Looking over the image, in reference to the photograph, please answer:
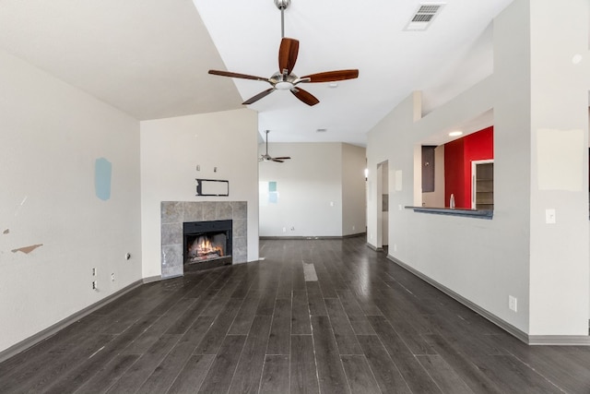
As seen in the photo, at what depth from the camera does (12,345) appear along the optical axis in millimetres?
2043

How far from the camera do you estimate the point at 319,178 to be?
312 inches

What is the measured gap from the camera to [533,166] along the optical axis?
214 centimetres

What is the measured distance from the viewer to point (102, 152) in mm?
3109

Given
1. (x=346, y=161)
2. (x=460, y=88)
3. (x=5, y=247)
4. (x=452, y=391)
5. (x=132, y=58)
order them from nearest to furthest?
(x=452, y=391)
(x=5, y=247)
(x=132, y=58)
(x=460, y=88)
(x=346, y=161)

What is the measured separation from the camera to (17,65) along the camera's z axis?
2.12 metres

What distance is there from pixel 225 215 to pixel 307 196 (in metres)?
3.56

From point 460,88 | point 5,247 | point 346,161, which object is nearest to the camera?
point 5,247

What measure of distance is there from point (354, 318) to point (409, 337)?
55cm

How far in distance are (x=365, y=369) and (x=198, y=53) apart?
3444 millimetres

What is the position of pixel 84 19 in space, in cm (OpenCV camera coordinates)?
(-168, -141, 201)

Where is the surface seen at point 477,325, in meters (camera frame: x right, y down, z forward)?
(1.78, 1.26, 2.48)

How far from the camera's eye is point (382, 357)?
1991mm

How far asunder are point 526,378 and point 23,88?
4.51 m

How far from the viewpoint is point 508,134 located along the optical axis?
93.0 inches

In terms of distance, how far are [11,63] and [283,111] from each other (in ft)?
12.1

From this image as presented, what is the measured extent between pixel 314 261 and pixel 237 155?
2.62 meters

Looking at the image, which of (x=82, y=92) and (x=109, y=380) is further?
(x=82, y=92)

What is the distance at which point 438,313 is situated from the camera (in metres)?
2.77

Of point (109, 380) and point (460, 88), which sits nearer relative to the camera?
point (109, 380)

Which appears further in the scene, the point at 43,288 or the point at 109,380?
the point at 43,288

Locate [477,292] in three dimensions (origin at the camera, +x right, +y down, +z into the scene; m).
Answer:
(1.99, 1.03, 2.75)

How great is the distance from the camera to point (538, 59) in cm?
212
